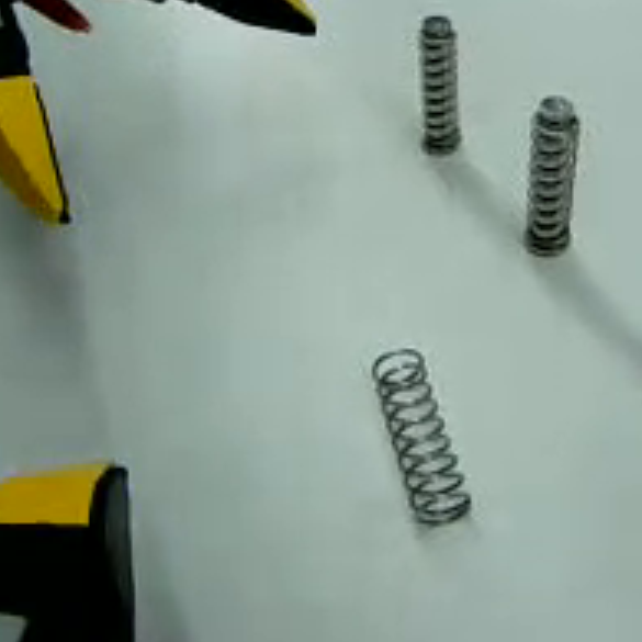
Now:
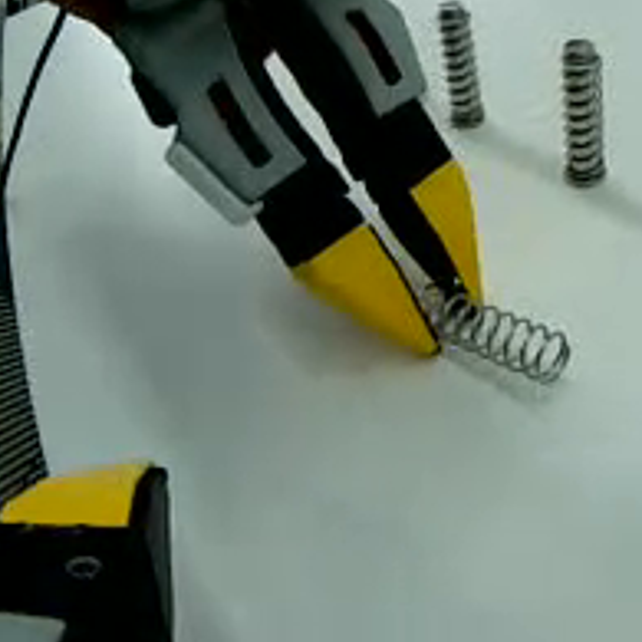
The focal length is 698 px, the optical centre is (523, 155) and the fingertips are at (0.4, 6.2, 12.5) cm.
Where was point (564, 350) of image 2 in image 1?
[465, 501]
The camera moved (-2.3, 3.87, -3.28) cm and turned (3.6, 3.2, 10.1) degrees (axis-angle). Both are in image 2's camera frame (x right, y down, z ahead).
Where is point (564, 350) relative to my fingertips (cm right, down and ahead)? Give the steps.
In image 1: (465, 501)
Lens distortion: too large to triangulate
Estimated depth ≈ 20.3 cm
Right of the camera ≈ 1.2 cm
Down from the camera ≈ 5.9 cm
Offset = (right, down, depth) − fingertips = (1.2, 5.9, 20.3) − (0.4, 6.2, 12.5) = (0.8, -0.3, 7.8) cm
Is that point where the fingertips would close? no
